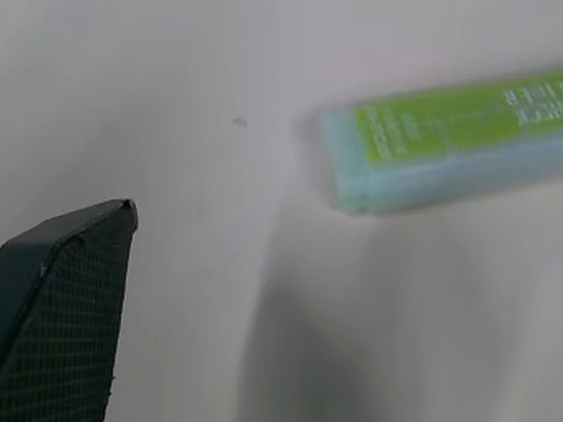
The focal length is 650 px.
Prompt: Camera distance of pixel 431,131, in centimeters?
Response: 14.1

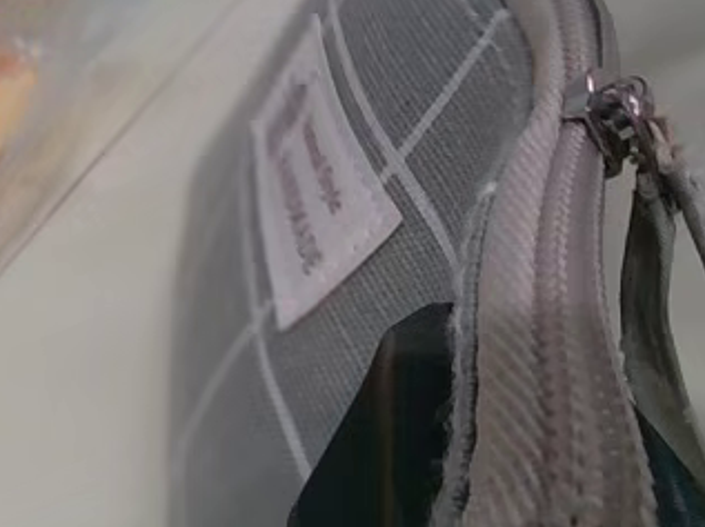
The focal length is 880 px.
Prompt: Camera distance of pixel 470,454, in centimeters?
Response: 6.4

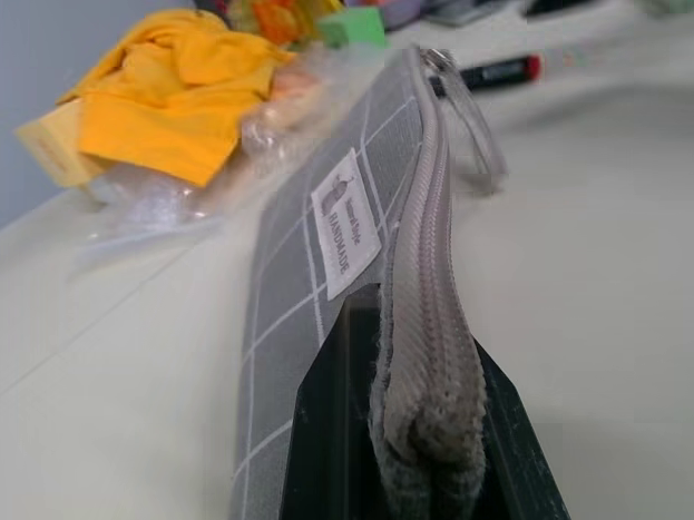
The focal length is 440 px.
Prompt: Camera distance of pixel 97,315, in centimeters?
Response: 28.6

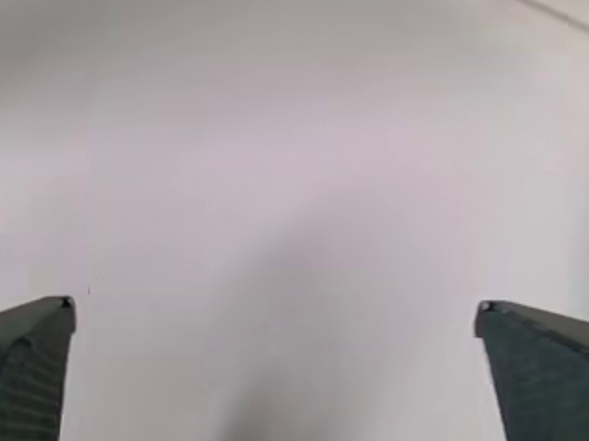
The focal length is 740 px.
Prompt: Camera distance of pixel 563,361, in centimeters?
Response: 8.1

